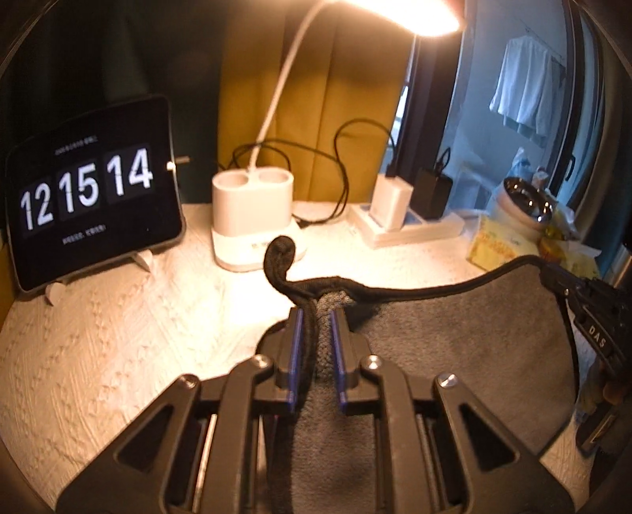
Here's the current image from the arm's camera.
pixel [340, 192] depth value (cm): 34.2
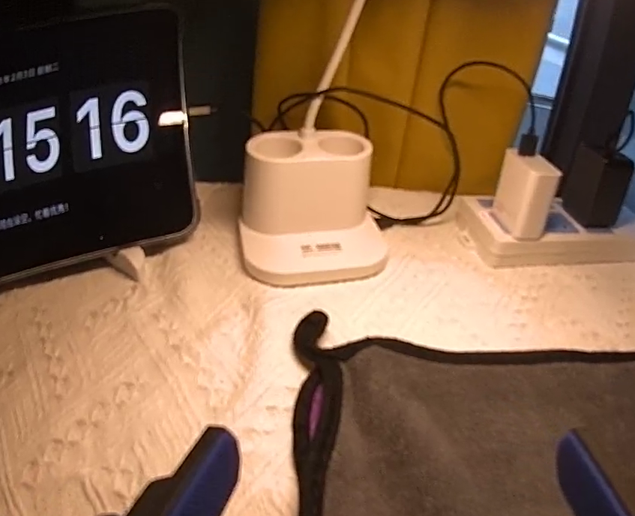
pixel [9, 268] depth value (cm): 27.6
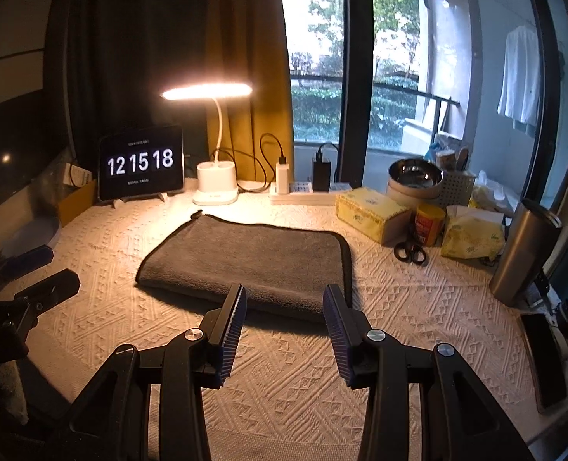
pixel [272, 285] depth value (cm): 29.8
